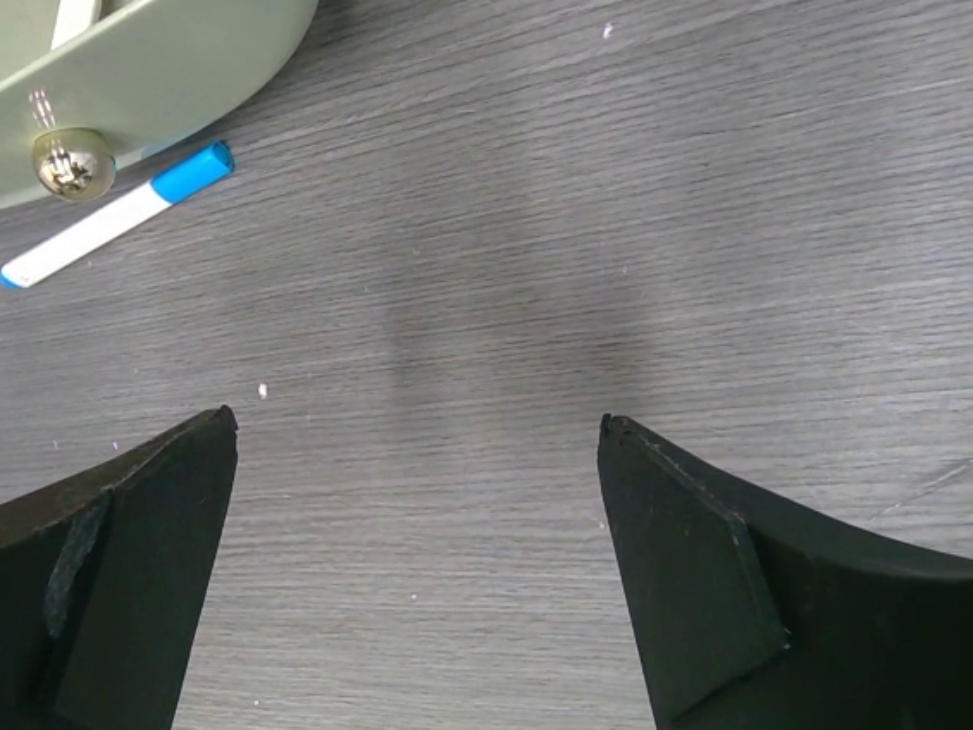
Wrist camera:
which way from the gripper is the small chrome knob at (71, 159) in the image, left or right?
left
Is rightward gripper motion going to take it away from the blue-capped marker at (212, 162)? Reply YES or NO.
YES
